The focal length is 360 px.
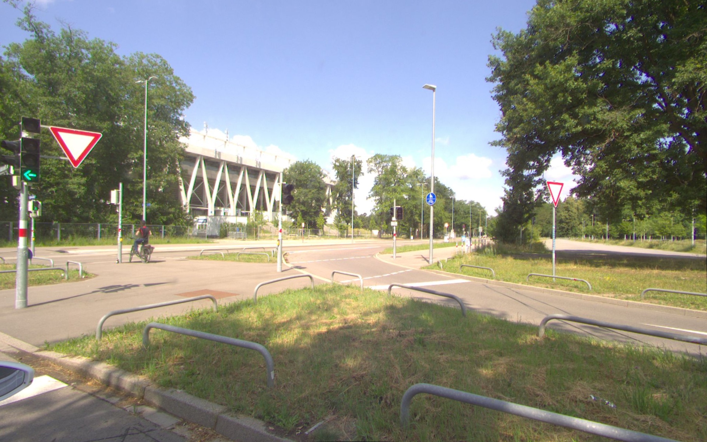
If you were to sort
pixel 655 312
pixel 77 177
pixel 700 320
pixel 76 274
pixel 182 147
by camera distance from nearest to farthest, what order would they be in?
pixel 700 320 → pixel 655 312 → pixel 76 274 → pixel 77 177 → pixel 182 147

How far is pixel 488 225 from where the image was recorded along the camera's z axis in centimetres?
3569

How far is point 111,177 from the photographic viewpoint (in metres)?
42.9

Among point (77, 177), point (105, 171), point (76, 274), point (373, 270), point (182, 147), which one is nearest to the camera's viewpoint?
point (76, 274)

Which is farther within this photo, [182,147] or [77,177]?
[182,147]

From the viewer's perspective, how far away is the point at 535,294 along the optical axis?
9798 mm

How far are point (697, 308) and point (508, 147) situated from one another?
11.3 metres

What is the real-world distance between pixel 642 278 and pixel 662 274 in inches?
95.7

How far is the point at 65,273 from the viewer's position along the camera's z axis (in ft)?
35.2

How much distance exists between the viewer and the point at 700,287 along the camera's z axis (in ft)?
33.8

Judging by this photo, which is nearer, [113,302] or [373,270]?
[113,302]

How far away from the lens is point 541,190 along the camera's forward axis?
17625mm

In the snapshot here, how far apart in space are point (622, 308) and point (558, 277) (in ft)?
13.7

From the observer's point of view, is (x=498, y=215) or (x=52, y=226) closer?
(x=498, y=215)

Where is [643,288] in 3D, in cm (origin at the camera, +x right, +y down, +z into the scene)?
(770, 156, 962)

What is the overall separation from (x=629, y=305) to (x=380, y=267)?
9.75 meters

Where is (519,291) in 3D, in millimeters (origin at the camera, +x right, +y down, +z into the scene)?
(4630, 1716, 10107)

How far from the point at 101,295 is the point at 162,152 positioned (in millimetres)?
42505

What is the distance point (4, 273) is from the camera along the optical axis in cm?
1041

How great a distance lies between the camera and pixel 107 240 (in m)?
36.7

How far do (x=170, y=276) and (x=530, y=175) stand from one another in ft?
55.7

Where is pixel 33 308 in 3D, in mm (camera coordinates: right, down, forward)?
(-6037, 1455, 6805)

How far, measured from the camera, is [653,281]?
11.4 meters
